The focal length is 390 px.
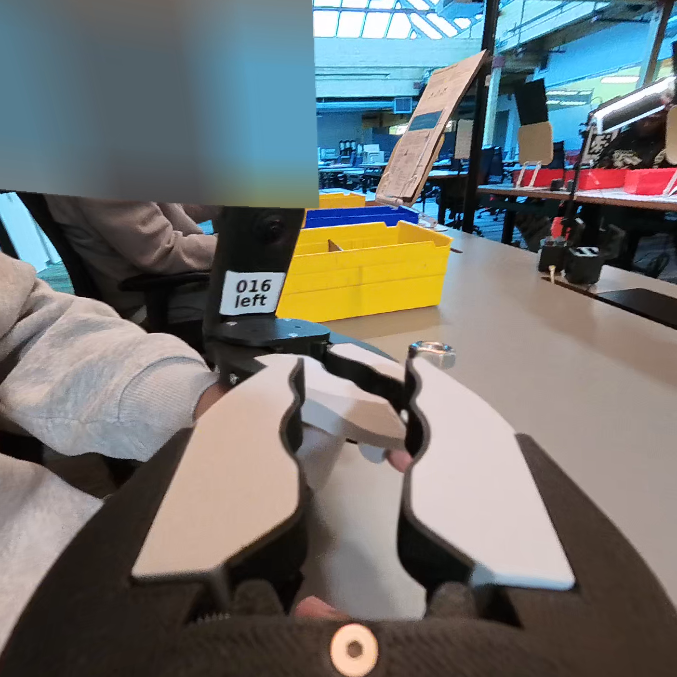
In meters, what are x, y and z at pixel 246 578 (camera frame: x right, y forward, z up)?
(-0.016, 0.063, -0.042)

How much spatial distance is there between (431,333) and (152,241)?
764 millimetres

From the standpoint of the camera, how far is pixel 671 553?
20.7 cm

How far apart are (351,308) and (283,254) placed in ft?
1.11

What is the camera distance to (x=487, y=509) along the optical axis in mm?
70

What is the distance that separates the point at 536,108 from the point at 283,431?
3.15 metres

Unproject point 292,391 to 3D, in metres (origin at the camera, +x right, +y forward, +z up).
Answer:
(-0.013, 0.108, -0.015)

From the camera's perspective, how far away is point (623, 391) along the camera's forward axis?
0.37m

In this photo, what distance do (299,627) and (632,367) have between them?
491 millimetres

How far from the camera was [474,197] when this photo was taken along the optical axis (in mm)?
1717

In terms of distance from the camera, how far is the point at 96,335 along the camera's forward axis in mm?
333

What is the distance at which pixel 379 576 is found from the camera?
0.684ft

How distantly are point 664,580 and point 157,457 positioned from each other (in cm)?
26.9

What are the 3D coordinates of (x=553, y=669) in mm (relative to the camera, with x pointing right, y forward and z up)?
(27, 43, -42)

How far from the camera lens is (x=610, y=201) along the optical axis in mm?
1933

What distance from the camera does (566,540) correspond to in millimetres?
64

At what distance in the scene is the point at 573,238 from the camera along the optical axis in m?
0.77

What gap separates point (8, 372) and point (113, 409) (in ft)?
0.36
